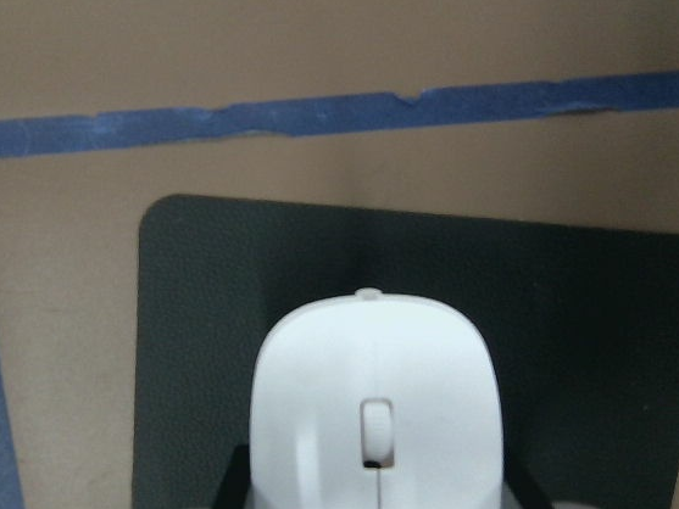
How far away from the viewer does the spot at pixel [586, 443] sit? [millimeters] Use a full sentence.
The z-distance from the camera to the spot at pixel [586, 443] is 168 mm.
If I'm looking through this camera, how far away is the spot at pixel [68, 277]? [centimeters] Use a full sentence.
Along the camera's viewing axis, the spot at pixel [68, 277] is 15.6 cm out.
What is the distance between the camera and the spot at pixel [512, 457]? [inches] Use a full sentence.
Measured from the camera, the spot at pixel [512, 457] is 5.7 in away.
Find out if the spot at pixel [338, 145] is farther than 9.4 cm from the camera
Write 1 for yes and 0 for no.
1
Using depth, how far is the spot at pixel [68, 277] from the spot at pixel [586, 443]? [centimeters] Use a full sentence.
distance from the spot at pixel [68, 277] to the spot at pixel [586, 443] is roughly 15.8 cm
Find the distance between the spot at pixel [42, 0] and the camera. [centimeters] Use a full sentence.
The spot at pixel [42, 0] has a depth from the camera of 14.6 cm.
